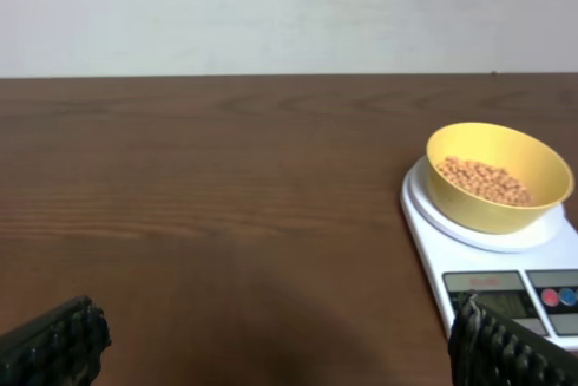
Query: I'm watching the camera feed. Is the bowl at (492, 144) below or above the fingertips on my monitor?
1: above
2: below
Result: 1: above
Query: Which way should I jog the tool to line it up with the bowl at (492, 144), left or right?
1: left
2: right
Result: 2: right
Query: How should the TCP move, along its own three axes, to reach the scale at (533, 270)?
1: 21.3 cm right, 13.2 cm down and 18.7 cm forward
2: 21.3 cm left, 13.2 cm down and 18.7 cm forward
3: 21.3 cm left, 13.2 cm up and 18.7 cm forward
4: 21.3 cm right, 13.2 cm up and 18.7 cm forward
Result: 1: 21.3 cm right, 13.2 cm down and 18.7 cm forward
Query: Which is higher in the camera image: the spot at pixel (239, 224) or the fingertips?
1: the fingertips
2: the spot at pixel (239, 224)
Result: 2: the spot at pixel (239, 224)
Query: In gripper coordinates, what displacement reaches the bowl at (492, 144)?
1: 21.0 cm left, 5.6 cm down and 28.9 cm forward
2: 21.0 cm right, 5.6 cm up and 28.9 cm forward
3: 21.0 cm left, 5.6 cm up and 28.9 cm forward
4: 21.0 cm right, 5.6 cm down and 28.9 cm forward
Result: 4: 21.0 cm right, 5.6 cm down and 28.9 cm forward
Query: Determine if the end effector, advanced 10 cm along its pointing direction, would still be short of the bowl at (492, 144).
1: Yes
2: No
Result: 1: Yes
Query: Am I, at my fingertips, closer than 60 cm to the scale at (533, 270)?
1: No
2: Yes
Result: 2: Yes
